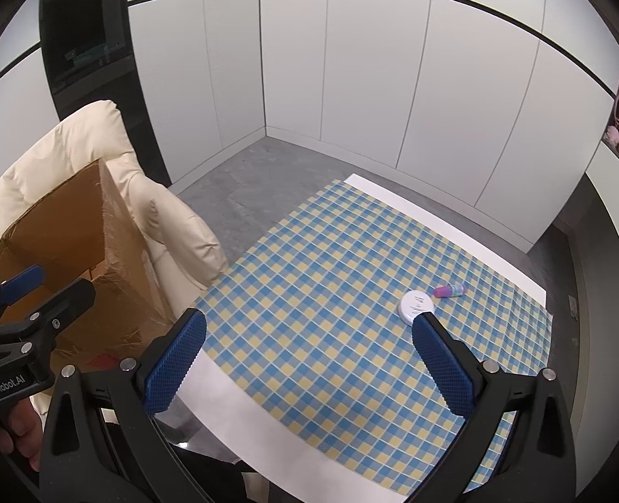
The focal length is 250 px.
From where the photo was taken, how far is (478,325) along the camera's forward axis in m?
0.328

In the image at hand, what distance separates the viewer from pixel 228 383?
0.916 feet

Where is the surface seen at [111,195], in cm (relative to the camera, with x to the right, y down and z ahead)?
(-28.7, -7.8, 26.7)

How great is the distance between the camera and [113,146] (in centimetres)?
40.3

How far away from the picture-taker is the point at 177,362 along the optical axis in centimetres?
7.8

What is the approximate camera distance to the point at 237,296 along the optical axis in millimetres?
356

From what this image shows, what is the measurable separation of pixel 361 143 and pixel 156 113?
1.050m

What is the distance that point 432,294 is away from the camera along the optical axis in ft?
1.198

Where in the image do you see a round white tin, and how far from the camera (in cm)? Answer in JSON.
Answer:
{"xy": [416, 304], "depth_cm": 33.8}

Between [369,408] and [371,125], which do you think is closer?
[369,408]

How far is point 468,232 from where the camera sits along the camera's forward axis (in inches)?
42.62

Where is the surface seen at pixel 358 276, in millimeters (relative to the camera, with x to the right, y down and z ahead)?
(77, 40, 384)

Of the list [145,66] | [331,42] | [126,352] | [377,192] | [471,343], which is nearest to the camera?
[126,352]

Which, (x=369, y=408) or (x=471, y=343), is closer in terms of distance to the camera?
(x=369, y=408)

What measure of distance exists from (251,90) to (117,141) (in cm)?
108.4

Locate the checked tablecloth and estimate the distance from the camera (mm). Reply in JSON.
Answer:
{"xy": [326, 269], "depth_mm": 390}

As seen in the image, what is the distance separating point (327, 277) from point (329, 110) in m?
1.133

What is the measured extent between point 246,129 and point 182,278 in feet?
4.161

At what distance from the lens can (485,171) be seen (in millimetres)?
905

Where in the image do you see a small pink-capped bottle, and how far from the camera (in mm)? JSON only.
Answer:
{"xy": [448, 290], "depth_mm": 350}
